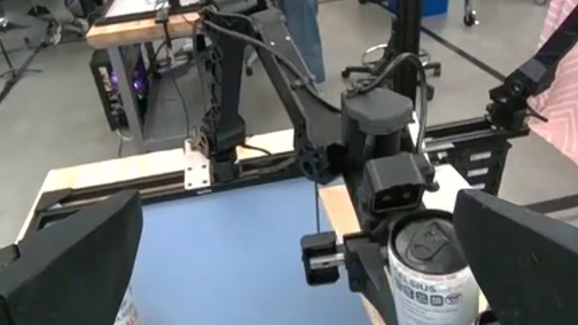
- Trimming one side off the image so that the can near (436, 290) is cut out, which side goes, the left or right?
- Right
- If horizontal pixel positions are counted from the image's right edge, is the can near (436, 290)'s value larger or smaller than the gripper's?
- Smaller
